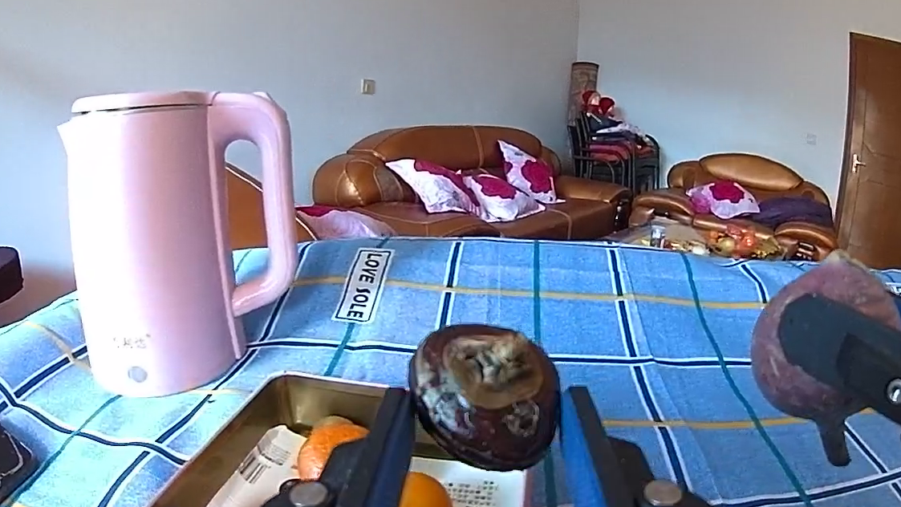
* **the dark wrinkled fruit seen at 484,388_width:** 35 mm
* **the dark wrinkled fruit seen at 484,388 vs the pink kettle farther:** the pink kettle
